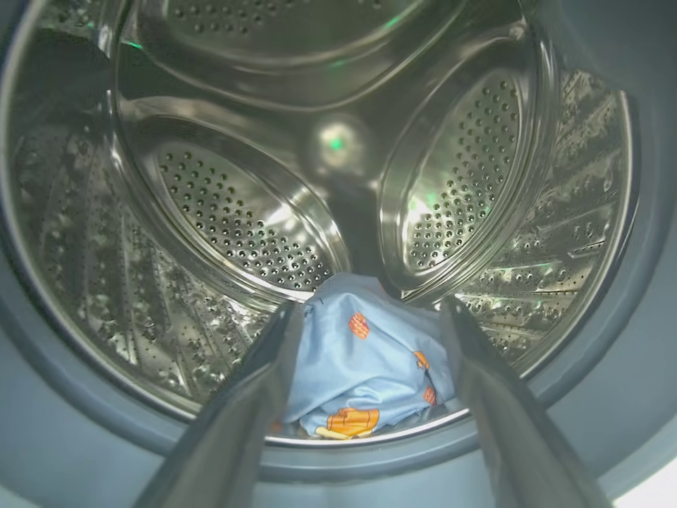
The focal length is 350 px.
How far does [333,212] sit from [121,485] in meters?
0.322

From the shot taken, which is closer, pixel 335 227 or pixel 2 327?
pixel 2 327

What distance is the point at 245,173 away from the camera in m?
0.422

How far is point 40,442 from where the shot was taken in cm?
15.3

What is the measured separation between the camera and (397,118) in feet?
1.234

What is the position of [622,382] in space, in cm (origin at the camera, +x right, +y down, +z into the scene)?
(14.3, 6.6, 15.8)

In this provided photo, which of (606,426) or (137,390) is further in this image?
(137,390)

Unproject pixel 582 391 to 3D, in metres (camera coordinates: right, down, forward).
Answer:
(0.136, 0.078, 0.179)

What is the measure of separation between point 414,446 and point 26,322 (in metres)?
0.235

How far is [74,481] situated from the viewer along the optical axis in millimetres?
159

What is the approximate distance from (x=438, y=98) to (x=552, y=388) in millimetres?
305

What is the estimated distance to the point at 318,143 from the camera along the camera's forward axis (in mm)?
397

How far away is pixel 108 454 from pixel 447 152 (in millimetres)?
403

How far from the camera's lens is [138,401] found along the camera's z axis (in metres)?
0.219

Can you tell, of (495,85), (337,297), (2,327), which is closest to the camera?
(2,327)

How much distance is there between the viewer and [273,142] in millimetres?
402

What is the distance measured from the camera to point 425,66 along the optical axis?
0.345 metres

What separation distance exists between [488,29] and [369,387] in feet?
1.126

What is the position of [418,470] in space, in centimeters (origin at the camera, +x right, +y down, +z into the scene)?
(5.3, 14.5, 22.6)

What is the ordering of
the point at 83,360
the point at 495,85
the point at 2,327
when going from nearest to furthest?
the point at 2,327 < the point at 83,360 < the point at 495,85

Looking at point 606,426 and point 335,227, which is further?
point 335,227

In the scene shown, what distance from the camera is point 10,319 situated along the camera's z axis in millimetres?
159

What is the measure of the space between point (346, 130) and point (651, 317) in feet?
1.066
